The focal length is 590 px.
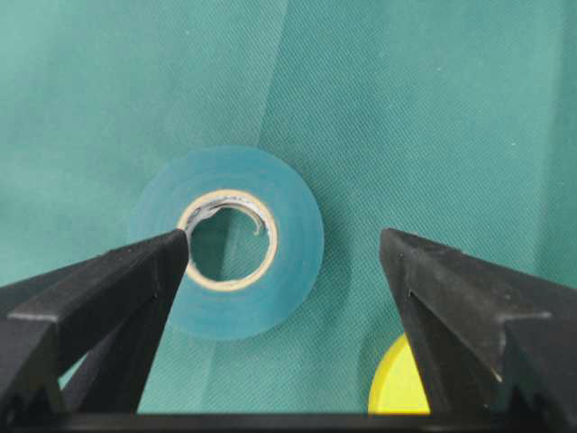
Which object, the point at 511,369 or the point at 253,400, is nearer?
the point at 511,369

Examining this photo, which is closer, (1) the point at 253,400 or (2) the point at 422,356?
(2) the point at 422,356

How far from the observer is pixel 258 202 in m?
0.21

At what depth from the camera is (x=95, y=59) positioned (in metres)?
0.24

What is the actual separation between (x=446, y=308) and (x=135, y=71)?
0.18 metres

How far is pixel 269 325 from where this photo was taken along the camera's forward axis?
0.672 feet

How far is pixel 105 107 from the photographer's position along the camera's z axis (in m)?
0.24

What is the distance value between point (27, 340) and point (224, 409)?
0.478 ft

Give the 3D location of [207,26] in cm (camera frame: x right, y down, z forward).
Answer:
(-3.2, -8.4, 24.7)

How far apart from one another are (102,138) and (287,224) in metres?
0.09

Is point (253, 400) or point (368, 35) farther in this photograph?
point (368, 35)

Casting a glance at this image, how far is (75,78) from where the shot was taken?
240 mm

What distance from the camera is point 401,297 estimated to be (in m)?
0.14

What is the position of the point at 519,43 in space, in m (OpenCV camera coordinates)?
(0.100, -0.077, 0.248)

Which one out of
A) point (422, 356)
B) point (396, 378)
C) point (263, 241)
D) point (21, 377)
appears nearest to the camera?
point (21, 377)

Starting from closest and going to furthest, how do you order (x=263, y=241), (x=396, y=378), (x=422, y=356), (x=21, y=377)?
(x=21, y=377) < (x=422, y=356) < (x=396, y=378) < (x=263, y=241)

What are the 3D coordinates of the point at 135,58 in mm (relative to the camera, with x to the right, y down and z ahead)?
(-62, -69, 243)

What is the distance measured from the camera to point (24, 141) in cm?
23.4

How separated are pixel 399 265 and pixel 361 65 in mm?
131

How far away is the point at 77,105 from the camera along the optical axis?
0.24m

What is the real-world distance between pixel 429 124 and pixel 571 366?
0.571 feet

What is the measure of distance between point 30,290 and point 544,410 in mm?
84

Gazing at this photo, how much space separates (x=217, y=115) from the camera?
0.24 m
